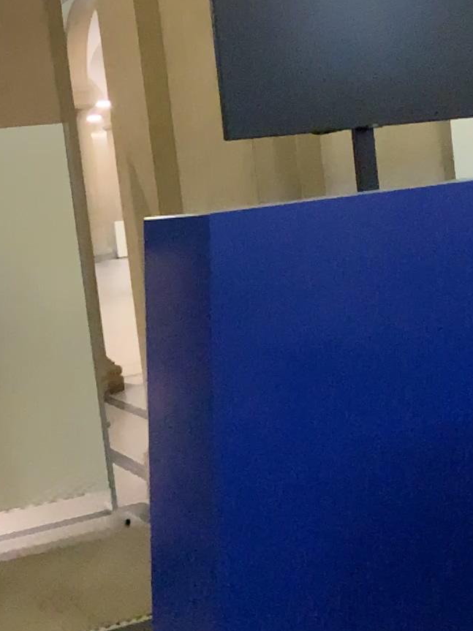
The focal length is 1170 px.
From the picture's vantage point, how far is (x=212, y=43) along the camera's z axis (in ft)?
10.5

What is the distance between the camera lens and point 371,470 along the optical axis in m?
3.07

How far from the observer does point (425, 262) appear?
3.11 meters

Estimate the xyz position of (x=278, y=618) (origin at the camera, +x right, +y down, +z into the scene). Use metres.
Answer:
(0.11, 0.77, 2.99)

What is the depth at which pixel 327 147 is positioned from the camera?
4.09 meters

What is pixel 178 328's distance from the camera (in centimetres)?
300

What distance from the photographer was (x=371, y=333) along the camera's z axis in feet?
9.99

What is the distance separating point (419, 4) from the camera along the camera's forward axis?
3.33 metres

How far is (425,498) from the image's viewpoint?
10.3 feet

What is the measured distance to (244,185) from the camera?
4.41m

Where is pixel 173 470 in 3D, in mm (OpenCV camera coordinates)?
(-163, 404, 3054)
